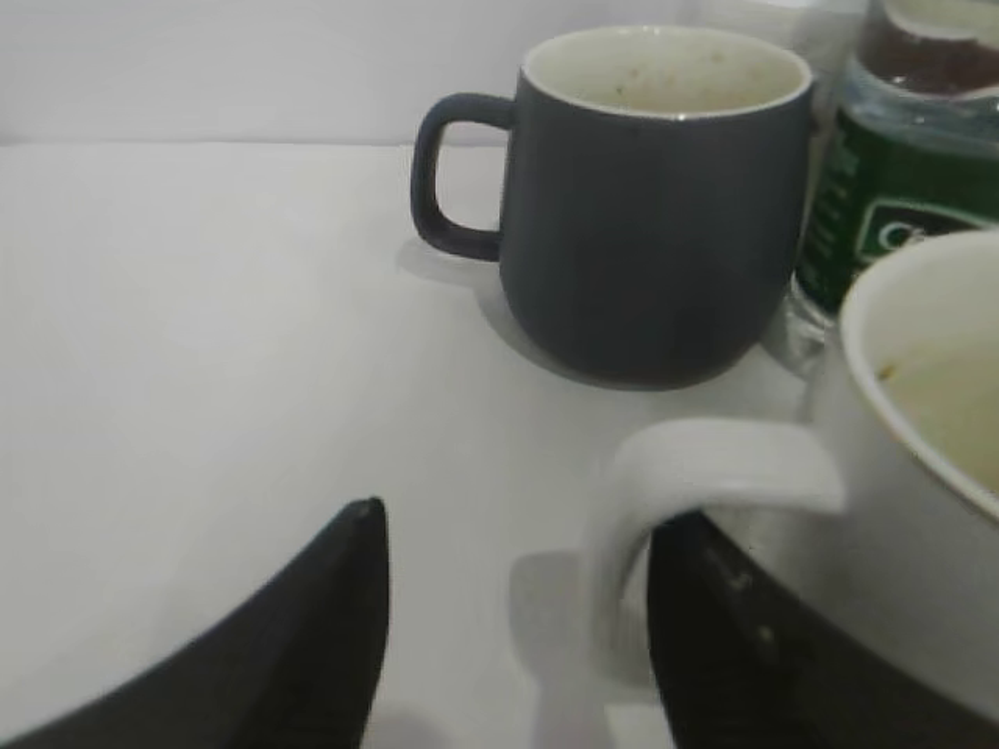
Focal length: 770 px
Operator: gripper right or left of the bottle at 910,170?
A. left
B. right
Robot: A
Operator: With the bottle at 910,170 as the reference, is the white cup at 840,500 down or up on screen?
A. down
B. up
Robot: A
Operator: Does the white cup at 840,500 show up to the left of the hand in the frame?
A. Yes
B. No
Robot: B
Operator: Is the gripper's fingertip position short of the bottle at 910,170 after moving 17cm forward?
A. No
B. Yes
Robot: A
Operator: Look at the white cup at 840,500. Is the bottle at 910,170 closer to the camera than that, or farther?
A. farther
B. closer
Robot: A
